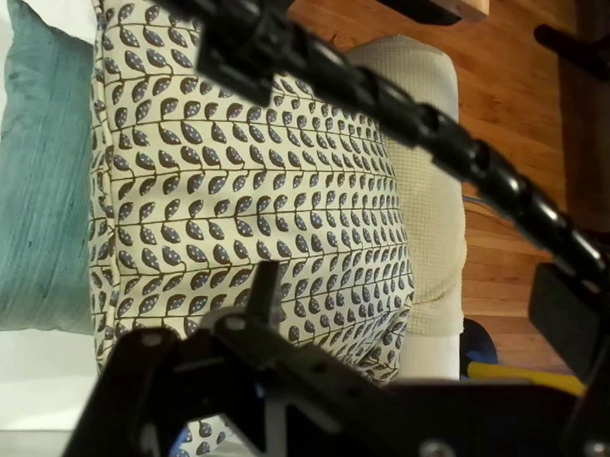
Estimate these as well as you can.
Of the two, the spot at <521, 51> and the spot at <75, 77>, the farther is the spot at <521, 51>.
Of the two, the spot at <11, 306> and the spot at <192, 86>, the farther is the spot at <11, 306>.
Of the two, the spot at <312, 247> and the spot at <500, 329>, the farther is the spot at <500, 329>.
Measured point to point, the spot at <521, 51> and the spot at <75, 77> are 206.2 centimetres apart.
